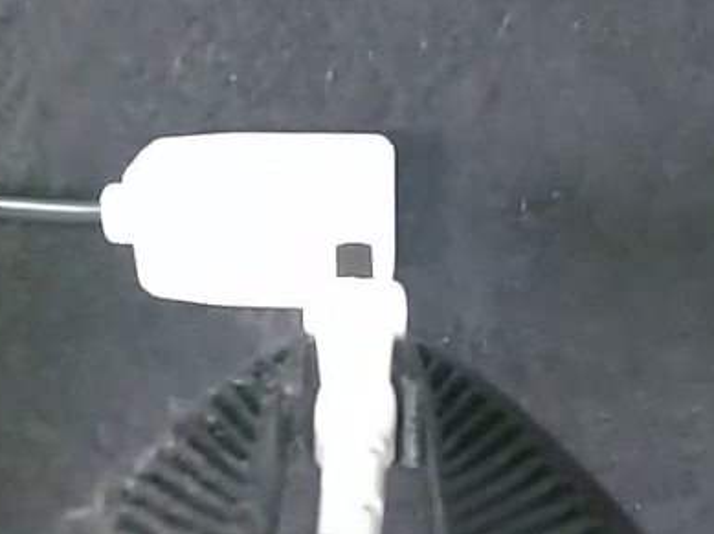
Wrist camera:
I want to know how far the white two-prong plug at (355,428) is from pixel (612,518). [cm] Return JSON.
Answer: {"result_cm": 4.0}
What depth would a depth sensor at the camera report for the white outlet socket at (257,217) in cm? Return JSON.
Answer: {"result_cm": 15.8}
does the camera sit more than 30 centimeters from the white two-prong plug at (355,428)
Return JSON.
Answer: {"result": false}
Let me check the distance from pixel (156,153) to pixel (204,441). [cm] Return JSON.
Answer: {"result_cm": 7.5}
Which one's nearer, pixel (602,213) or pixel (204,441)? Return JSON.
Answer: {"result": "pixel (204,441)"}
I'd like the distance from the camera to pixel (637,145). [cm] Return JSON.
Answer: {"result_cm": 15.8}
